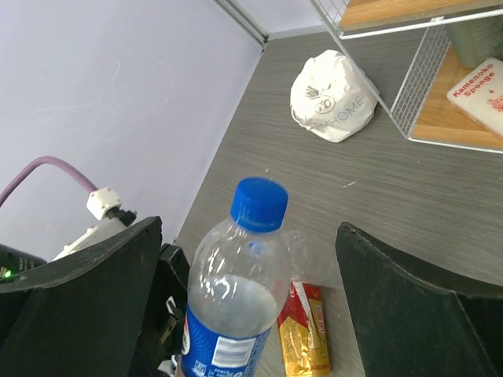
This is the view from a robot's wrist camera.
Considering only the image, should the label be slid left or right to align with the gripper?
A: left B: right
B
The blue cap at (261, 200) is the goal: which vertical direction on screen gets the bottle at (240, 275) there?
A: up B: down
A
is the label down or up from the blue cap at (261, 200) in the frame
A: up B: down
B
